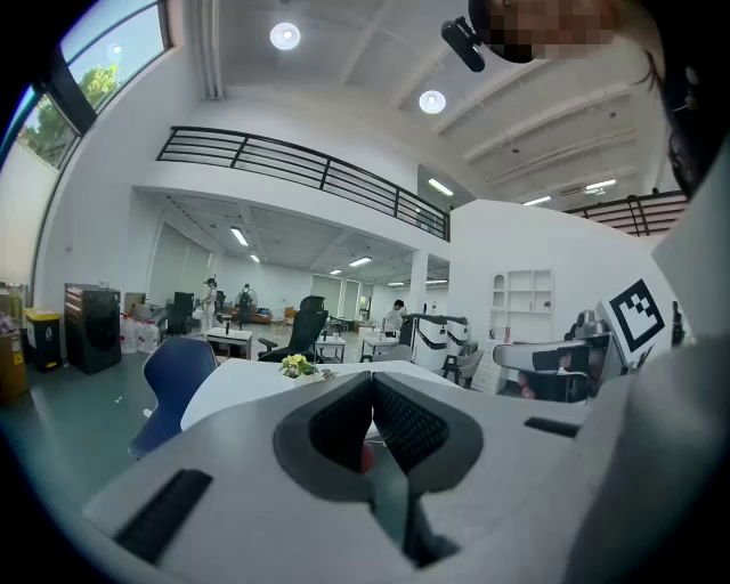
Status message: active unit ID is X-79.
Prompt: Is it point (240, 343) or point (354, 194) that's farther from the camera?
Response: point (354, 194)

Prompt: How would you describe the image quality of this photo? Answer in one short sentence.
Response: It is a wide fisheye view with strong curved distortion and dark corners.

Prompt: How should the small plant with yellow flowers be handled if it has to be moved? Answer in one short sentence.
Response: Hold it low down by its base and keep it upright so the flowers and leaves aren't crushed.

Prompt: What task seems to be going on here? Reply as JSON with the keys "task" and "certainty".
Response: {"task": "unclear; the gripper is facing a room with desks and chairs, and no clear manipulation is visible", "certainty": "low"}

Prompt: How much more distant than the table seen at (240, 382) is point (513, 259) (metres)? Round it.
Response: 1.7 m

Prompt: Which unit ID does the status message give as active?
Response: The active unit ID is X-79.

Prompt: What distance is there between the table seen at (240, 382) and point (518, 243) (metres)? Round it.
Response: 3.7 m

